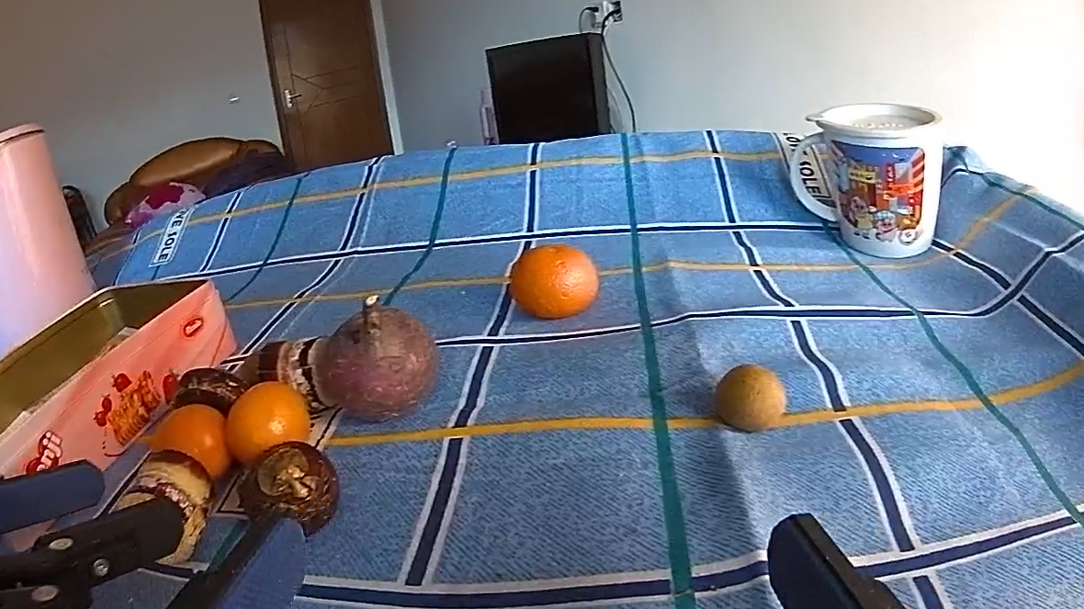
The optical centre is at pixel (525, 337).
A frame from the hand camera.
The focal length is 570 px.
Q1. Relative to the camera, where is the tangerine? Axes are x right, y down, z forward; units are m.
A1. (0.010, -0.038, 0.292)

